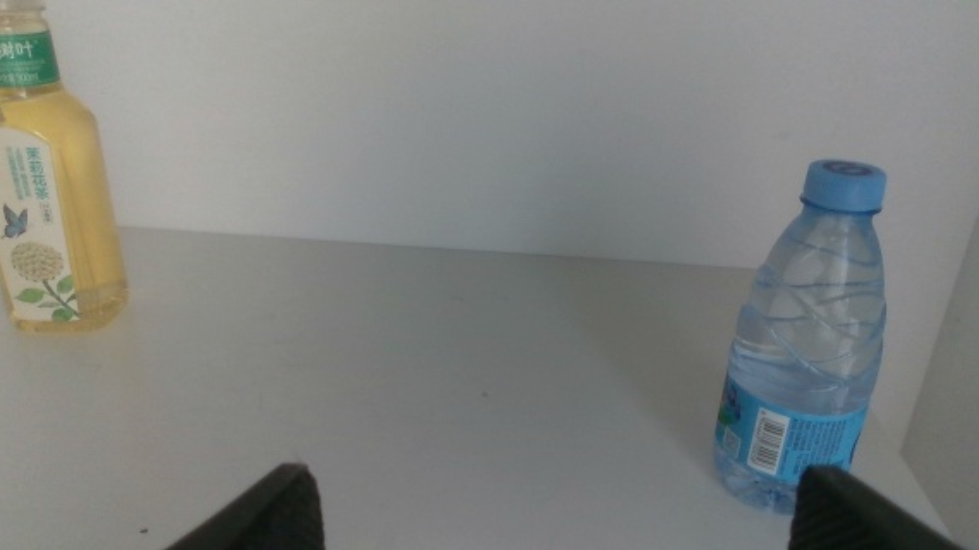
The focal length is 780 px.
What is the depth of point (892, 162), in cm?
60.3
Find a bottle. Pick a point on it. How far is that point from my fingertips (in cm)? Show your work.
Where the fingertips would meet: at (563, 515), depth ≈ 11.9 cm
Bottle: at (813, 317), depth ≈ 33.4 cm
Ahead = object depth - fingertip depth = 33.4 - 11.9 = 21.5 cm
Right of the fingertips ≈ 11.9 cm
Down from the fingertips ≈ -2.8 cm
Distance = √(ahead² + right² + down²) = √(21.5² + 11.9² + (-2.8)²) = 24.7 cm
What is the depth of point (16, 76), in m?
0.421
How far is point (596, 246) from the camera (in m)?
0.649
